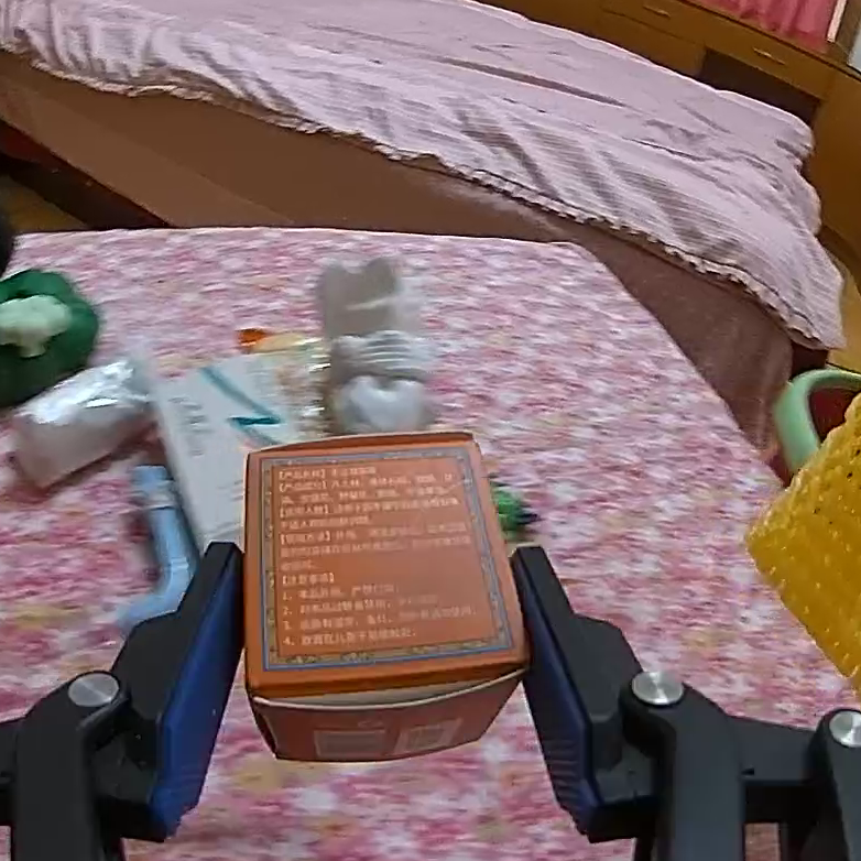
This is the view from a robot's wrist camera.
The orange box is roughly 42 mm across.
